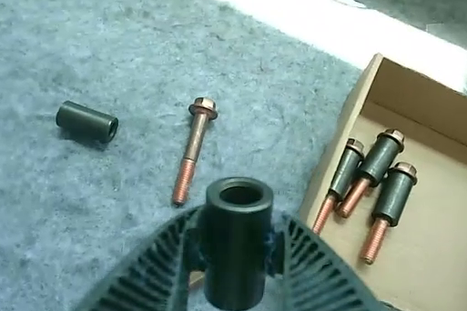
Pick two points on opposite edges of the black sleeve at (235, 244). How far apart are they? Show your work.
True span ≈ 2.0 cm
Edge pixels: (198, 244), (271, 244)
Apparent span = 271 − 198 = 73 px
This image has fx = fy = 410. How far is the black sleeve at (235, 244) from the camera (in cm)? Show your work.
Depth = focal length × true span ÷ apparent span = 410 × 2.0 ÷ 73 = 11.2 cm
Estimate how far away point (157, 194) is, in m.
0.27
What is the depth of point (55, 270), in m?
0.24
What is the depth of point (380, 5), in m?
0.38
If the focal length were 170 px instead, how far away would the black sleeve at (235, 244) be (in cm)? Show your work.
Depth = focal length × true span ÷ apparent span = 170 × 2.0 ÷ 73 = 4.7 cm
